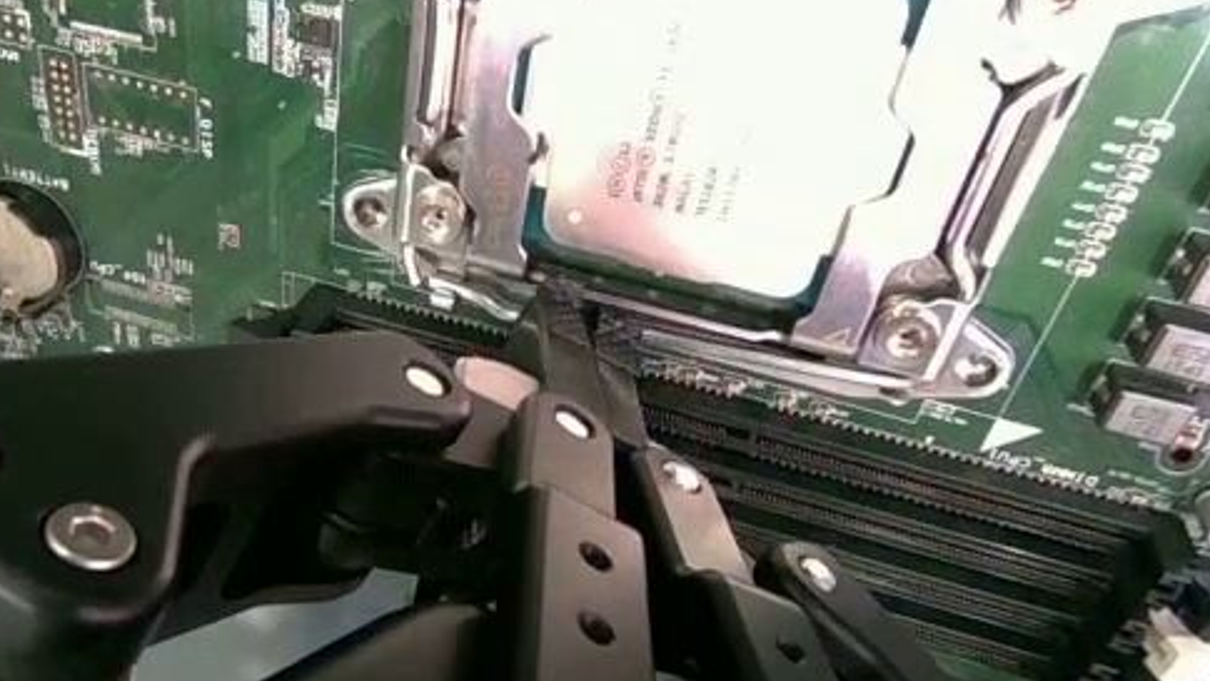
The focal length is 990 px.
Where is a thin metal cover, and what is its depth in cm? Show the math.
Location: (714, 138)
Edges: (532, 74), (901, 151)
Apparent span = √((901 − 532)² + (151 − 74)²) = 377 px
Real span ≈ 4.8 cm
Distance = focal length × real span ÷ apparent span = 990 × 4.8 ÷ 377 = 12.6 cm
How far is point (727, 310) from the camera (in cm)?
14.5
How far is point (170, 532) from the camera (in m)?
0.075
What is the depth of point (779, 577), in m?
0.116
